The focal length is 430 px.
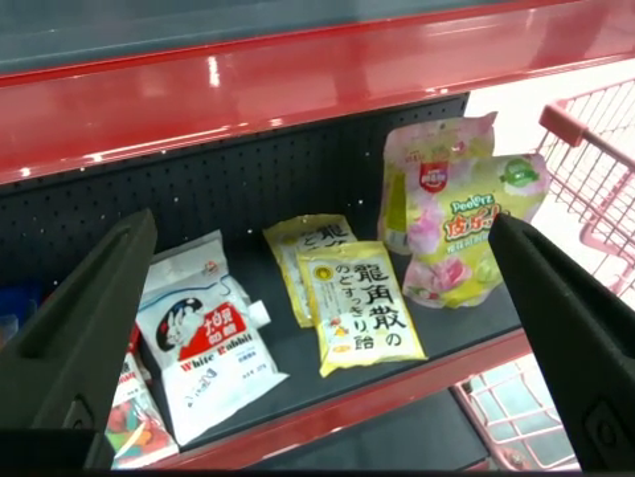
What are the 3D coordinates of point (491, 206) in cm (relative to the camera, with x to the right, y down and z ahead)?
(20.5, -3.8, 52.6)

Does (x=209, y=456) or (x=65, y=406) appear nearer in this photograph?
(x=65, y=406)

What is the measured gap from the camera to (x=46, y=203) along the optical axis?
1.721ft

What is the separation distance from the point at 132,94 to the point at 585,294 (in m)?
0.175

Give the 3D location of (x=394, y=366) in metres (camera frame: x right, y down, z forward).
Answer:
(0.094, 0.157, 0.536)

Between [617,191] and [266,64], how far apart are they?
1.613ft

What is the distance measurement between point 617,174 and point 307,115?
0.476 meters

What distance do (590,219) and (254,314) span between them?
0.440 m

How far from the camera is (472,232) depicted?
54.1 cm

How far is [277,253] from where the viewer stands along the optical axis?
2.112 ft

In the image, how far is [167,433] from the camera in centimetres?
46.0

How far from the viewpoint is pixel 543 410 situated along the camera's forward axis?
91.4 cm

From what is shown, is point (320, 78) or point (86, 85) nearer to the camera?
point (86, 85)

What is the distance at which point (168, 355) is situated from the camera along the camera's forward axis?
490 millimetres

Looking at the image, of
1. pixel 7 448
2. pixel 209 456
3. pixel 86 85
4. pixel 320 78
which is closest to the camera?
pixel 7 448

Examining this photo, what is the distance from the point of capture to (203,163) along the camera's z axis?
579mm

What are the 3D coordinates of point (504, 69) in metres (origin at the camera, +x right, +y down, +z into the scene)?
(0.100, -0.090, 0.240)

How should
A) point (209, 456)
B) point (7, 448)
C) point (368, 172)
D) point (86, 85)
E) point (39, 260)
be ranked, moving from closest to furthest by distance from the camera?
point (7, 448), point (86, 85), point (209, 456), point (39, 260), point (368, 172)

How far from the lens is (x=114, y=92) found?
0.578ft

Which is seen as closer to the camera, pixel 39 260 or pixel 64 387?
pixel 64 387

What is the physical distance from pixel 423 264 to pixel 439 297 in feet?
0.197

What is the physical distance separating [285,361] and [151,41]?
0.423 metres

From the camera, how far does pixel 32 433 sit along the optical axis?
60mm
